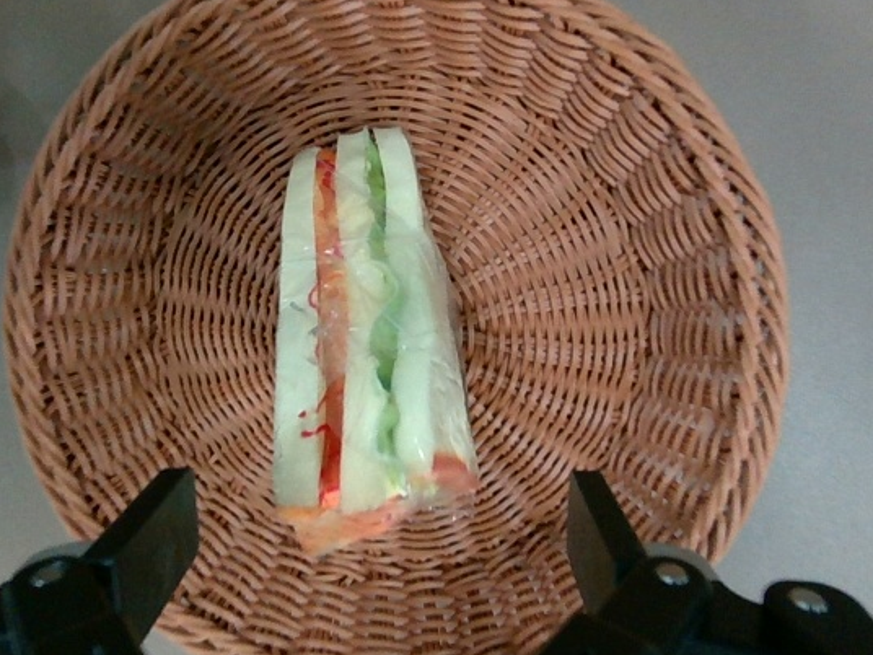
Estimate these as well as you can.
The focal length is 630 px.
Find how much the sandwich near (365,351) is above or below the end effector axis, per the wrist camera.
29 mm up in the tool frame.
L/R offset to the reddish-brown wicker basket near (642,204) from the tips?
Roughly 94 mm to the right.
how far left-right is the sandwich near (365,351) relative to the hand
Roughly 7 mm to the left for the sandwich near (365,351).
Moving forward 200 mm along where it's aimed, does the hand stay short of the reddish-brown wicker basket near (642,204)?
No.
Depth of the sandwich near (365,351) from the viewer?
Somewhere near 178 mm.
